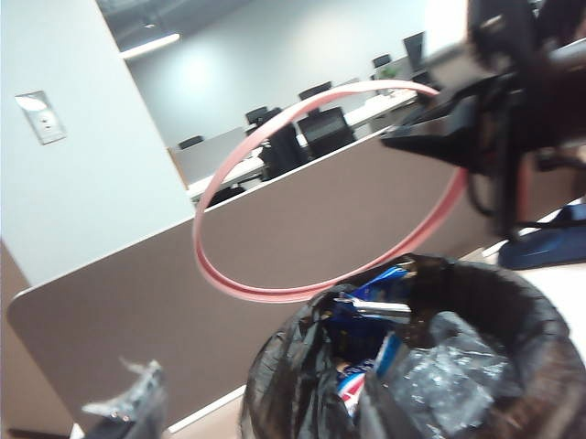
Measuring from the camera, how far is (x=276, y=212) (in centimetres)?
71.8

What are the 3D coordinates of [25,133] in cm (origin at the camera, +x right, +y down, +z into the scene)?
(-115.6, -36.8, 175.1)

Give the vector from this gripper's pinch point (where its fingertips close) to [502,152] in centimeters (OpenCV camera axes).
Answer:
(12.5, -7.7, 14.5)

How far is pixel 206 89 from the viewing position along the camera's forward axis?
5.70 metres

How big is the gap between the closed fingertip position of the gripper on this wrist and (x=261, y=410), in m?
0.24

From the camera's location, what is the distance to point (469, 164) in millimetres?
280

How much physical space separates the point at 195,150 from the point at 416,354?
13.818ft

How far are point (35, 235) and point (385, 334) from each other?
1794 mm

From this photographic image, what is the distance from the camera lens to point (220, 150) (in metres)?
4.34

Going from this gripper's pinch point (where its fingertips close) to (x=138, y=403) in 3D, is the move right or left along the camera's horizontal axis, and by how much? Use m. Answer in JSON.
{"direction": "left", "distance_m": 0.023}

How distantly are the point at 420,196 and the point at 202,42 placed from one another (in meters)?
5.53

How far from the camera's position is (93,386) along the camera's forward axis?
676 millimetres

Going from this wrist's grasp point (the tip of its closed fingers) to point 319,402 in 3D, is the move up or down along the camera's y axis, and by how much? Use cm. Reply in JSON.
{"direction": "down", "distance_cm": 8.5}

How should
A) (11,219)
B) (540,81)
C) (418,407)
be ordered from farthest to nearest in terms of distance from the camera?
(11,219)
(418,407)
(540,81)

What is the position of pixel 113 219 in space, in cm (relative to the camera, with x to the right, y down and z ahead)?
(-89.9, -0.8, 200.8)

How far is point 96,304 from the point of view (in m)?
0.65

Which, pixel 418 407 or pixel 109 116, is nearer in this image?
pixel 418 407

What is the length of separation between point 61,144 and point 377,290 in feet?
6.26

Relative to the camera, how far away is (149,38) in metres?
5.55

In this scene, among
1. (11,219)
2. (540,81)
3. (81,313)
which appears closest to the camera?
(540,81)

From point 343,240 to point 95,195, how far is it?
1581mm

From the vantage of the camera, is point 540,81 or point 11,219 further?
point 11,219

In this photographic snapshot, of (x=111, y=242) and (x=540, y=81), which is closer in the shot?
(x=540, y=81)

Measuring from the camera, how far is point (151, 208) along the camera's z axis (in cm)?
218.8

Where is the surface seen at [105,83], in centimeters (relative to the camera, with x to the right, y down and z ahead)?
(-98.1, -69.0, 210.3)

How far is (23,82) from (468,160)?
6.751 feet

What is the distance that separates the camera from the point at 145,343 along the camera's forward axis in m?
0.69
